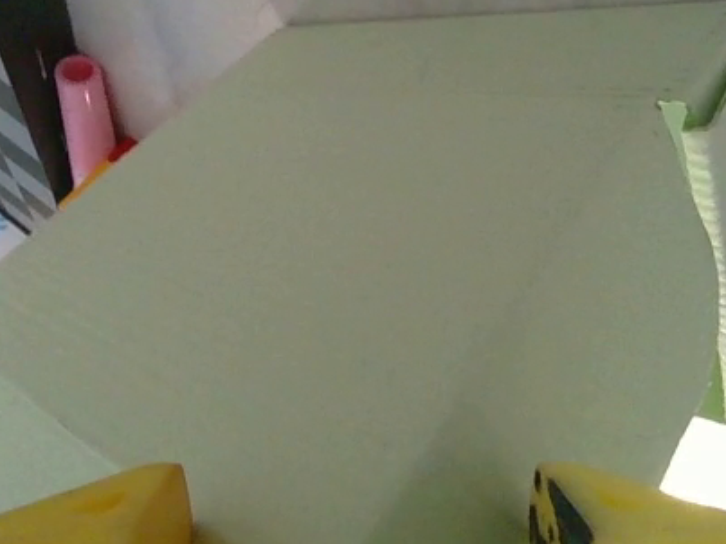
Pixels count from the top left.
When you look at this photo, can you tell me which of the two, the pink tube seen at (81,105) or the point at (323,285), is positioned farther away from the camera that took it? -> pink tube seen at (81,105)
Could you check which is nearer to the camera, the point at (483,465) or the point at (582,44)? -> point at (483,465)
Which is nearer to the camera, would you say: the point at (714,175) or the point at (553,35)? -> point at (714,175)
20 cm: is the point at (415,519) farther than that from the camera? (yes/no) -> No.
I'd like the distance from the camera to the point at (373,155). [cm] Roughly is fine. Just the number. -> 15
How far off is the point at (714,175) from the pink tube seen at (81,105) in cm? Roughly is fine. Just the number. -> 31
